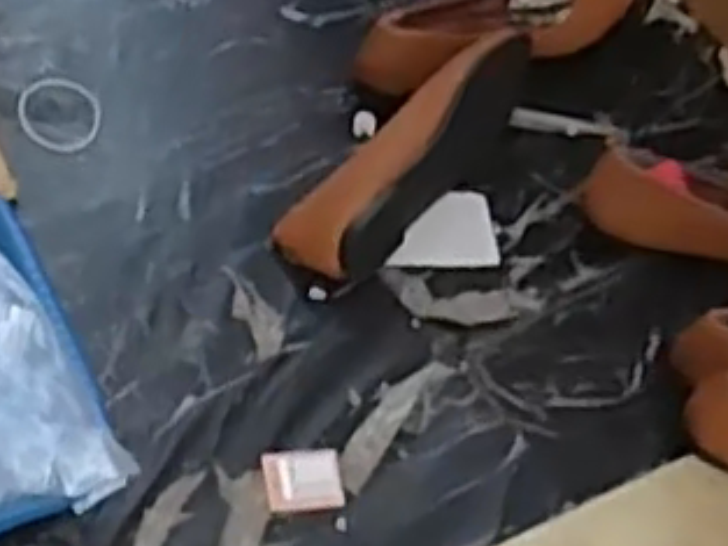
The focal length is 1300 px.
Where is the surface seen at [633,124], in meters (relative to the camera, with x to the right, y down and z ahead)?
(0.196, -0.109, 1.052)

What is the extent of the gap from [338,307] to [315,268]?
0.03 metres

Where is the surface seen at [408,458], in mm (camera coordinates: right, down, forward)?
(27, 121, 854)

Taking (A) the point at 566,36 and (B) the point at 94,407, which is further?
(A) the point at 566,36

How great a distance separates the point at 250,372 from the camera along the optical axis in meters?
0.86

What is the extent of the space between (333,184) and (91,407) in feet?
0.92

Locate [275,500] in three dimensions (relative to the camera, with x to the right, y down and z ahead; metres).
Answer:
(-0.055, 0.144, 0.816)

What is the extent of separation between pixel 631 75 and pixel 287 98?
0.888 ft

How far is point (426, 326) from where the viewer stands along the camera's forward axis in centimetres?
90.9

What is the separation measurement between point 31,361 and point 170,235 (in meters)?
0.22

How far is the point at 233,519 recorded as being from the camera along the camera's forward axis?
802mm

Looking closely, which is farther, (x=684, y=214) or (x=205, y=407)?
(x=684, y=214)

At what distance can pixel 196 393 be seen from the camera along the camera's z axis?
838 millimetres

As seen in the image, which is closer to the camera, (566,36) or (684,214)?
(684,214)

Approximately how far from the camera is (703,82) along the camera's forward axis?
3.580 feet

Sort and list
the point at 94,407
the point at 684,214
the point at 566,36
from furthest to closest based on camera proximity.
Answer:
the point at 566,36 → the point at 684,214 → the point at 94,407

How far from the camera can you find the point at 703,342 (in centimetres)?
87.3

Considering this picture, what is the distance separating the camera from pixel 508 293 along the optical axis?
0.93 meters

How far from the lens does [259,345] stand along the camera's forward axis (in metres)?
0.87

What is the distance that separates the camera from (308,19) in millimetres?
1043

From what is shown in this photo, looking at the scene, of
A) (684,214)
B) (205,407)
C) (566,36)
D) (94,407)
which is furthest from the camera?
(566,36)

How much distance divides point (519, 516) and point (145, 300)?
0.28 metres

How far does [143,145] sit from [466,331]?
269 mm
